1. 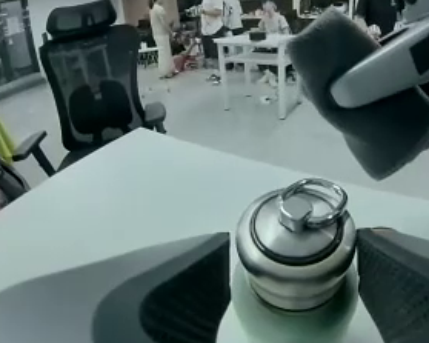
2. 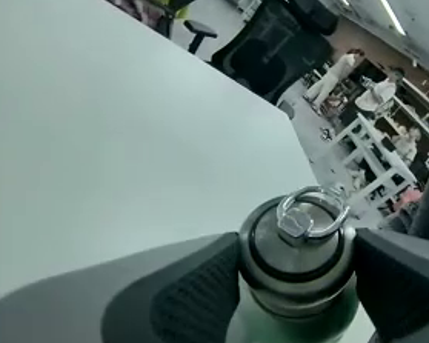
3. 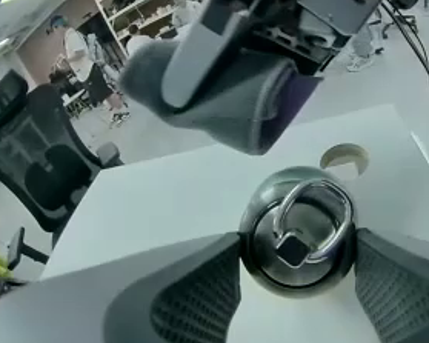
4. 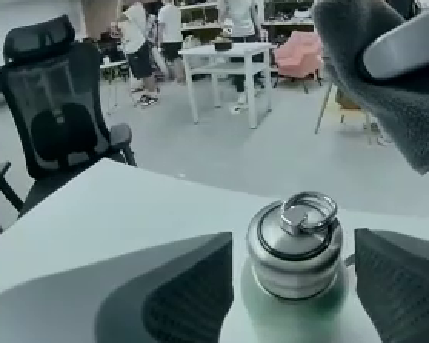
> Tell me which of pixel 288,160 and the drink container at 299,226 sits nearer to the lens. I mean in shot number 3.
The drink container at 299,226.
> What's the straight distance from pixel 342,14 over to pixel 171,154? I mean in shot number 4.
Roughly 209.1 cm.
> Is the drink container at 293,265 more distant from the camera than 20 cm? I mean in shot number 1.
No.
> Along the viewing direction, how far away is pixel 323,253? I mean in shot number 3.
Roughly 9.9 cm.
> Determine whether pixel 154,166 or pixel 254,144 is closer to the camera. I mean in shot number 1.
Pixel 154,166.
